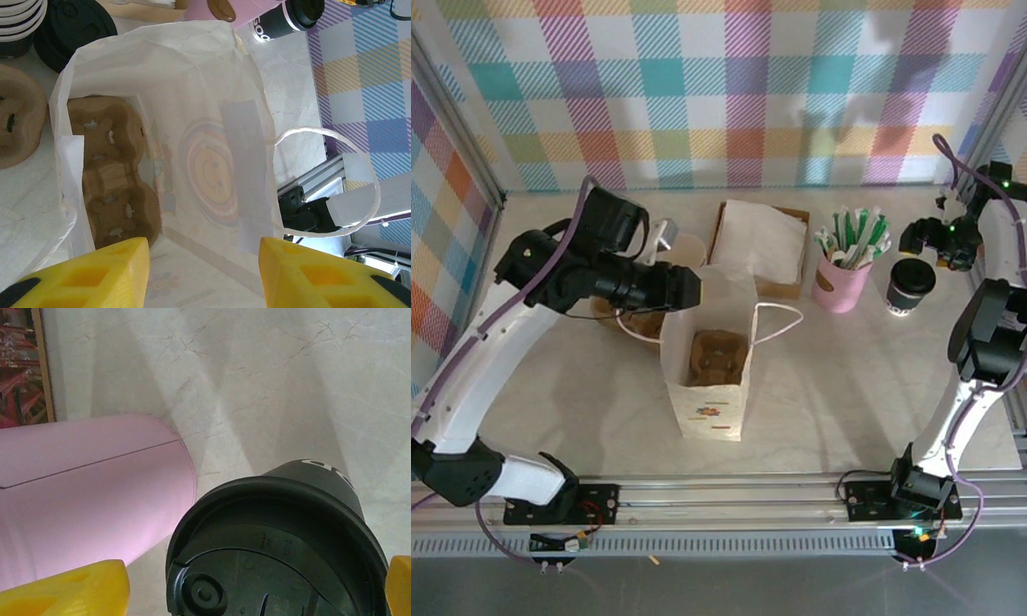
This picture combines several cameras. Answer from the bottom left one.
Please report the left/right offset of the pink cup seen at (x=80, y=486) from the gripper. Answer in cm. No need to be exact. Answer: Left: 8 cm.
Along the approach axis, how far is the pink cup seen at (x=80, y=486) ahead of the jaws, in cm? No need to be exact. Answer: 6 cm.
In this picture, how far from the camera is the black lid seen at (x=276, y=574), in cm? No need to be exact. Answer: 11 cm.
